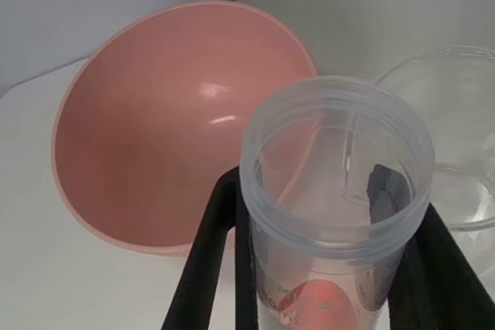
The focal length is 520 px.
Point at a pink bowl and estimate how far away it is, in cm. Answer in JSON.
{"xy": [171, 85], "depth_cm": 33.5}
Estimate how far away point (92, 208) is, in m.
0.281
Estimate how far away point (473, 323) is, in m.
0.084
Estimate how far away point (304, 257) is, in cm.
9.2
